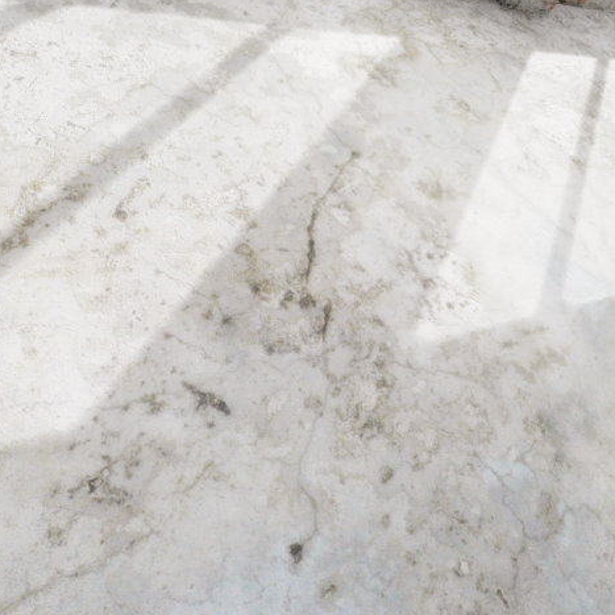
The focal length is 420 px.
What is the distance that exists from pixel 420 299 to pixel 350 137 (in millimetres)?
1045

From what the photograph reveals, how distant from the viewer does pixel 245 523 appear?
145cm

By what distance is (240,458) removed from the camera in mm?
1531

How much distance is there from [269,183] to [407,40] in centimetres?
185

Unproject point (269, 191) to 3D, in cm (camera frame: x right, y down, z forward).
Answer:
(-19, -57, 207)

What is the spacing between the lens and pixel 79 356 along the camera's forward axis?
4.98ft

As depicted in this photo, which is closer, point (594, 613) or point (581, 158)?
point (594, 613)

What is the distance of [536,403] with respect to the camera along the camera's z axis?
6.60 ft

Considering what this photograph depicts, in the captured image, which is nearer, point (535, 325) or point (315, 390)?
point (315, 390)

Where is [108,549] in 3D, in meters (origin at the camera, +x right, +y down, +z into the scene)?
(-0.61, 0.75, 1.32)

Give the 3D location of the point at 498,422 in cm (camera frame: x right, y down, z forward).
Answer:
(86, 52, 191)

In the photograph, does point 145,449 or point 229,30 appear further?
point 229,30

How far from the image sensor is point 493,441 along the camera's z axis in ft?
6.10

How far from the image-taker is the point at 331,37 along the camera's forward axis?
276cm

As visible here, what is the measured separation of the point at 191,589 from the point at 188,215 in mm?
1418

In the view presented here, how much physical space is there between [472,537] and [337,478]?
59 cm

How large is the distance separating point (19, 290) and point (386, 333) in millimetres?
1479

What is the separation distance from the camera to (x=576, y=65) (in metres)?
3.64

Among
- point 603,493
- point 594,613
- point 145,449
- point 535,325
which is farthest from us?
point 535,325

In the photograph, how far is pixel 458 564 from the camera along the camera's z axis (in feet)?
5.25

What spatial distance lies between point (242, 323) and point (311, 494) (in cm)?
71

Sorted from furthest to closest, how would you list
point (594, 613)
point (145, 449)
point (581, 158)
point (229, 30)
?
1. point (581, 158)
2. point (229, 30)
3. point (594, 613)
4. point (145, 449)

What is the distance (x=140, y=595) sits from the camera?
1291 millimetres
